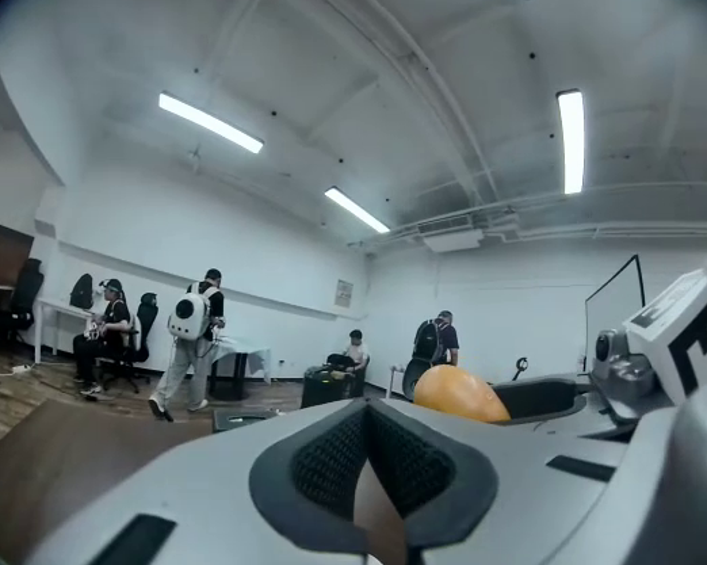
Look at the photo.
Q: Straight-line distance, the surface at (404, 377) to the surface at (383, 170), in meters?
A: approximately 3.102 m
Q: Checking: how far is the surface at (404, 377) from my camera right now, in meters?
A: approximately 2.384 m
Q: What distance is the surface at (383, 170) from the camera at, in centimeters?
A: approximately 307.2 cm
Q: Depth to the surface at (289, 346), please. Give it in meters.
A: approximately 3.997 m
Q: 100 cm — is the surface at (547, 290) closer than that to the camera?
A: no
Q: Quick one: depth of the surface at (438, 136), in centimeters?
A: approximately 218.5 cm
